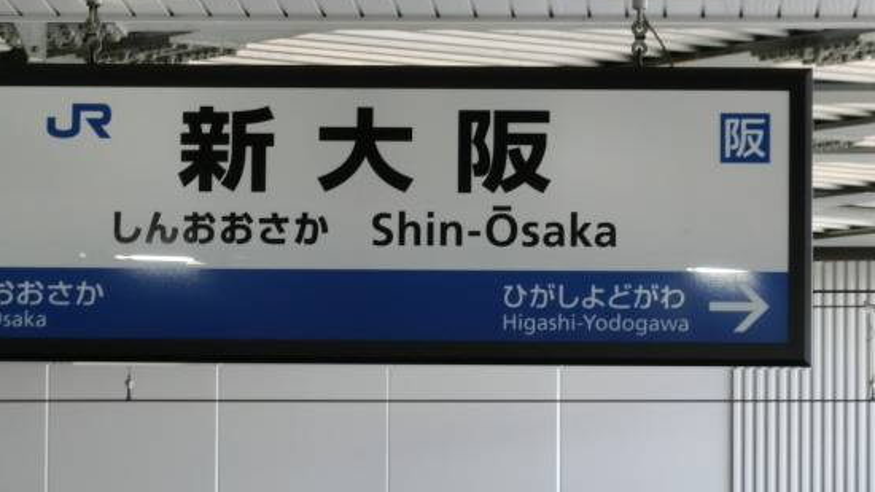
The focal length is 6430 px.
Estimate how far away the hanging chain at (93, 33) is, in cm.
1310.0
